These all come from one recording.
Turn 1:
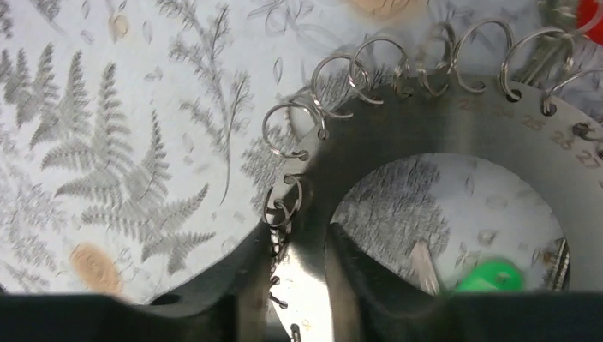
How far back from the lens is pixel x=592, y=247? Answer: 127 millimetres
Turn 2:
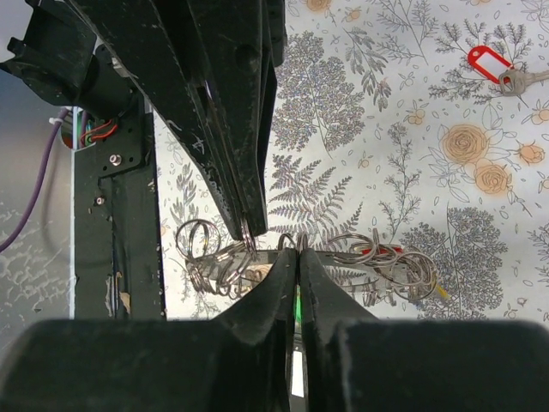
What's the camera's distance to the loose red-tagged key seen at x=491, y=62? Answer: 337 millimetres
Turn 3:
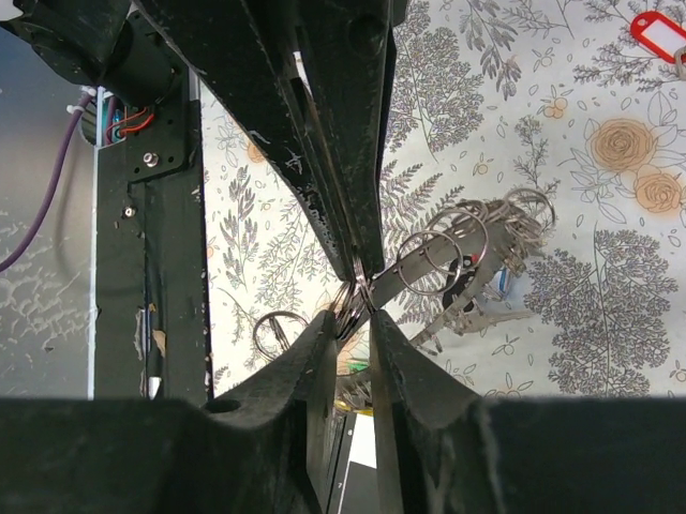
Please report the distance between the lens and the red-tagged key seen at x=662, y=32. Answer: 315 millimetres
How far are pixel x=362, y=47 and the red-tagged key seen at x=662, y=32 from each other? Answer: 326 millimetres
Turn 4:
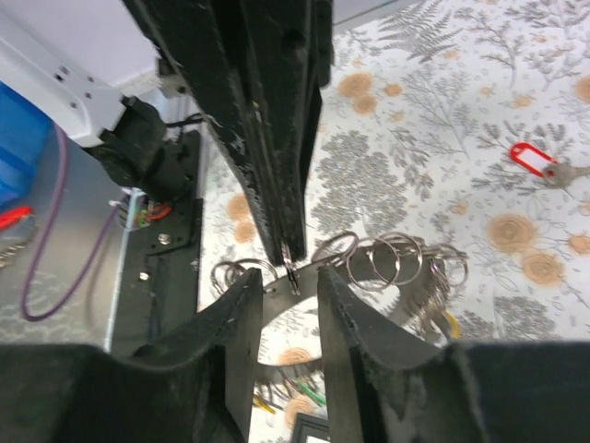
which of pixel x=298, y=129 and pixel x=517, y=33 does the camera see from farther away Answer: pixel x=517, y=33
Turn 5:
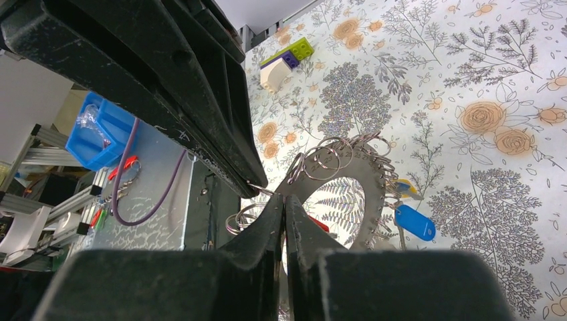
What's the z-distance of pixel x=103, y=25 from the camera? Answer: 103 millimetres
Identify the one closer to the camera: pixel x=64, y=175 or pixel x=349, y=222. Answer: pixel x=349, y=222
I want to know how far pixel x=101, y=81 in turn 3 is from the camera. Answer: 407 millimetres
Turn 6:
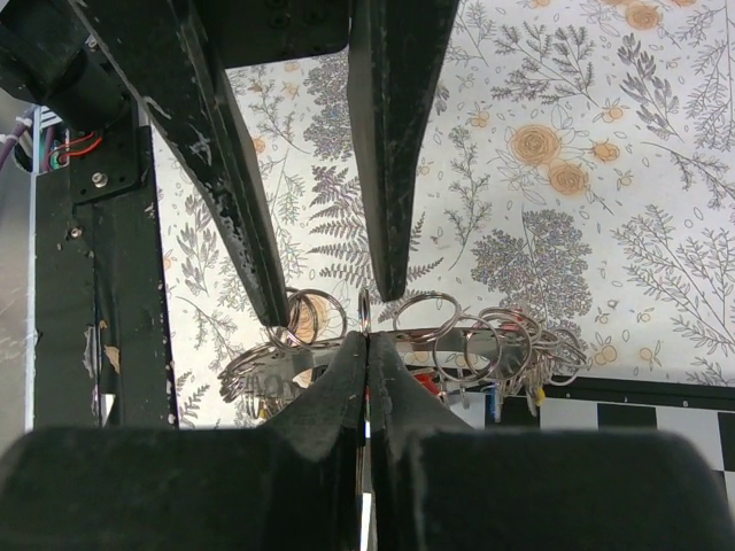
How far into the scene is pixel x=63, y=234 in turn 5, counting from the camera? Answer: 755 millimetres
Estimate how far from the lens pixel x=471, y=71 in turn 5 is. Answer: 331 millimetres
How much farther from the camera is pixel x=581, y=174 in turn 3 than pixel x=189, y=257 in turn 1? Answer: 109 millimetres
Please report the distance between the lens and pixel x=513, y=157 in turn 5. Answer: 271 millimetres
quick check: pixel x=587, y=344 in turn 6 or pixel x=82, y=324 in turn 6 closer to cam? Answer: pixel x=587, y=344 in turn 6
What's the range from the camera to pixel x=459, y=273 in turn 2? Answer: 310 millimetres
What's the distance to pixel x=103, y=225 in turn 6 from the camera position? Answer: 459 millimetres
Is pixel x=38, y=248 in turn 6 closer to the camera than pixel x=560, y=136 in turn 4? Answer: no
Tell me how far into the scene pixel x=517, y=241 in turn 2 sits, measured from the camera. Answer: 298 millimetres
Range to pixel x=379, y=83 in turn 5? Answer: 400 millimetres
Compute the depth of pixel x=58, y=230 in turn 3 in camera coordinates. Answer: 480 millimetres
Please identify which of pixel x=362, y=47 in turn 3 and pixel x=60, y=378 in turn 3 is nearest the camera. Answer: pixel x=362, y=47 in turn 3
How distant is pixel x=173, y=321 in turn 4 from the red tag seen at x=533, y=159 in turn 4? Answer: 420 millimetres
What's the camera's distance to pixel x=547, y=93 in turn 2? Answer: 315 millimetres
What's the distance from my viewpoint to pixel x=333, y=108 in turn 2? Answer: 390 millimetres
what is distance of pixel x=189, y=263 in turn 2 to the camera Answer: 397 millimetres
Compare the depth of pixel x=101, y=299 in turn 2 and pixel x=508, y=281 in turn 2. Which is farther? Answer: pixel x=101, y=299 in turn 2
